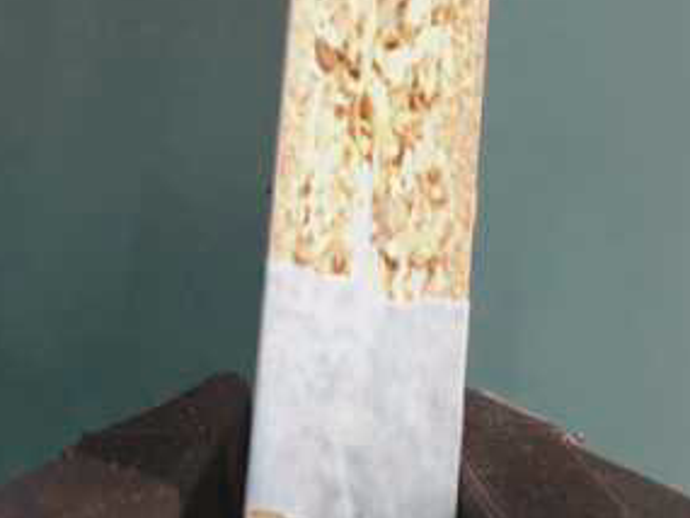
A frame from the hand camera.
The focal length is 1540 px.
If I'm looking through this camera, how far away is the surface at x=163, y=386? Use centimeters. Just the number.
13.7
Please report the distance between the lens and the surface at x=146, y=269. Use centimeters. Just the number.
13.8
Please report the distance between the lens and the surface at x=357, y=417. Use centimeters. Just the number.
11.1
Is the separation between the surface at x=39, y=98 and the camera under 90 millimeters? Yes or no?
No
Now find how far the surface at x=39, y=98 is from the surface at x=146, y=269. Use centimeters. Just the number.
1.8
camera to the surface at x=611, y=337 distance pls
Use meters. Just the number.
0.145
